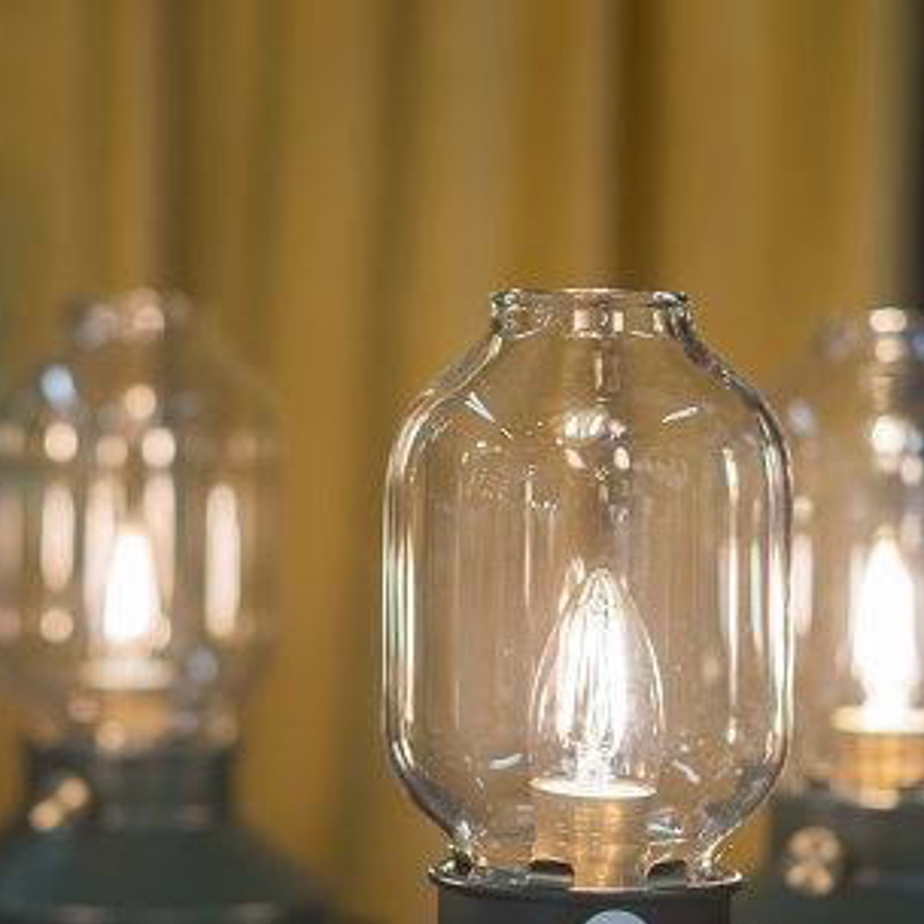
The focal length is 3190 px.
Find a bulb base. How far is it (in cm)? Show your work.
Position in the image: (594, 834)
Endpoints: (533, 806), (645, 858)
Apparent span = sqrt((645 - 533)**2 + (858 - 806)**2) = 123 px
True span ~ 3.2 cm
Distance = focal length * true span / apparent span = 3190 * 3.2 / 123 = 83.0 cm
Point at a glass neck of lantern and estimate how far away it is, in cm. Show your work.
Position in the image: (591, 314)
Endpoints: (493, 314), (688, 317)
Apparent span = sqrt((688 - 493)**2 + (317 - 314)**2) = 195 px
True span ~ 5.2 cm
Distance = focal length * true span / apparent span = 3190 * 5.2 / 195 = 85.1 cm
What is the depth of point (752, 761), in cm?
85.2
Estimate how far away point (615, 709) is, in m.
0.841
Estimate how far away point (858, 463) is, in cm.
102.8
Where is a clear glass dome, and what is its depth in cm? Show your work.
Position in the image: (591, 591)
Endpoints: (585, 882), (591, 293)
Apparent span = sqrt((591 - 585)**2 + (882 - 293)**2) = 589 px
True span ~ 15.8 cm
Distance = focal length * true span / apparent span = 3190 * 15.8 / 589 = 85.6 cm
